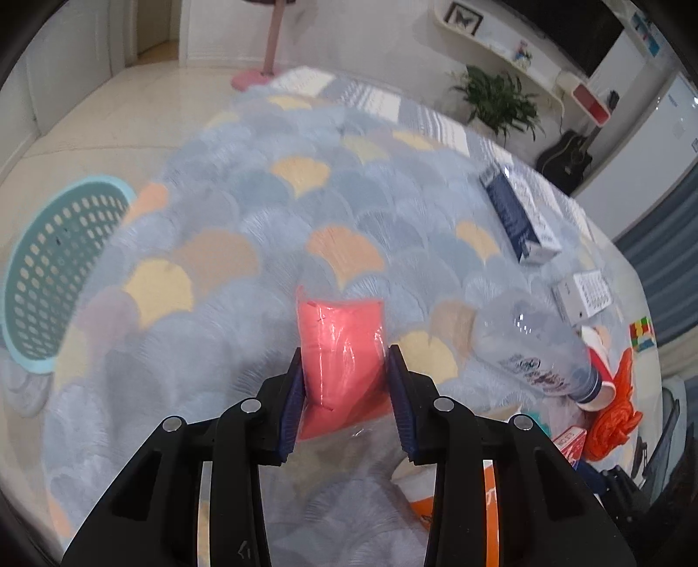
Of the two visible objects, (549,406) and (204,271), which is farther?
(549,406)

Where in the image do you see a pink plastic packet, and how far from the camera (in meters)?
(340, 345), 0.106 meters

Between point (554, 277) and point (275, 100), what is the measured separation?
40.6cm

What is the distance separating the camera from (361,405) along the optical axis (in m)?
0.102

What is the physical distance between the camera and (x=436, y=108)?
4.213 feet

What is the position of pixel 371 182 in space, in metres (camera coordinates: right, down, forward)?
(0.020, -0.095, 0.225)

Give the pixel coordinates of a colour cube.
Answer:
(641, 334)

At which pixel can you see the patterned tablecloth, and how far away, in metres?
[244, 227], 0.169 metres

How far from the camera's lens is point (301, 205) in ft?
0.626

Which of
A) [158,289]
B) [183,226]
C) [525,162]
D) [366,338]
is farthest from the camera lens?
[525,162]

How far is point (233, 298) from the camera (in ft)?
0.482

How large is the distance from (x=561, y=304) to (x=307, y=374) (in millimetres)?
297

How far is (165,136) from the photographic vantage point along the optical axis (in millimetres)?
704

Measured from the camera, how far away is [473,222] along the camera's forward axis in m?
0.249

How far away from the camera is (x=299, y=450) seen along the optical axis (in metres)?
0.121

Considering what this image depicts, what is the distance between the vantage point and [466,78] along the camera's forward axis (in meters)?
1.032

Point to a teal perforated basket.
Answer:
(57, 271)

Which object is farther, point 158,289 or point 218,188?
point 218,188

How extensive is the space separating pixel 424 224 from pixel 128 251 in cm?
23.4

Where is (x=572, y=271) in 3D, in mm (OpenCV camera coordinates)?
(322, -25, 288)

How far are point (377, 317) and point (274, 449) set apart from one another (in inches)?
2.71
